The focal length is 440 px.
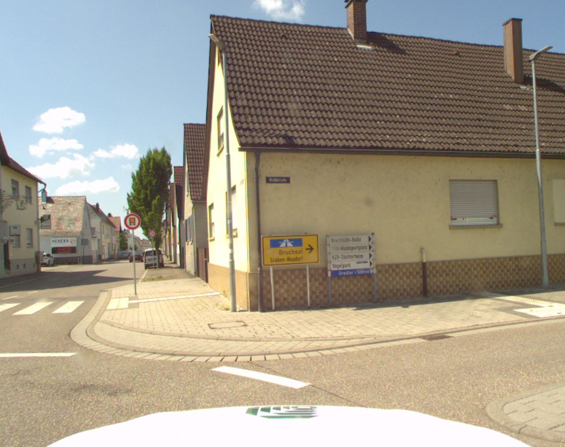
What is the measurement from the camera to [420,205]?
11.7 metres

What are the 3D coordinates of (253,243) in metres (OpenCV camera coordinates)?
(-0.68, 0.48, 10.29)

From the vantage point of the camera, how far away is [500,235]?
40.7ft

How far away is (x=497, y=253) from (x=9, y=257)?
32266mm

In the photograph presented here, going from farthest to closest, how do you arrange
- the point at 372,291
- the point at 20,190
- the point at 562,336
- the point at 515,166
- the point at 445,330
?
the point at 20,190
the point at 515,166
the point at 372,291
the point at 445,330
the point at 562,336

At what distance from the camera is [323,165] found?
425 inches

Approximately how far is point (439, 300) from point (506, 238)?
3.40m

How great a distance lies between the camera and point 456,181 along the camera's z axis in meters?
12.2

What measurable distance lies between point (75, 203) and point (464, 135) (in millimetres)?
58064

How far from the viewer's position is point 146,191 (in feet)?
117

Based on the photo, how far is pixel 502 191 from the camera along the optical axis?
12512 mm

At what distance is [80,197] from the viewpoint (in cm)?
6067

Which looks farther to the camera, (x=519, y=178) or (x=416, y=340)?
(x=519, y=178)

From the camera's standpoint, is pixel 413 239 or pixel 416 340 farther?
pixel 413 239

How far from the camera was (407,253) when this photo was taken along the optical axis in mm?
11505

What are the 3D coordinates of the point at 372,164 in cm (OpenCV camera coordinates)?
(233, -149, 1136)

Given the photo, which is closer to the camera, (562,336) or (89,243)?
(562,336)

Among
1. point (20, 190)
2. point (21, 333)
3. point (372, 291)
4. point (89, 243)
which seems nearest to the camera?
point (21, 333)

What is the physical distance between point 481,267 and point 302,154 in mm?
5910

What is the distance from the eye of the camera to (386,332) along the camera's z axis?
763 cm

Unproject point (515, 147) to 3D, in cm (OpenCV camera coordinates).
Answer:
(661, -211, 1255)

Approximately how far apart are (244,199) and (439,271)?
557cm

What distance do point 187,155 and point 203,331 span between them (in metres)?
19.0
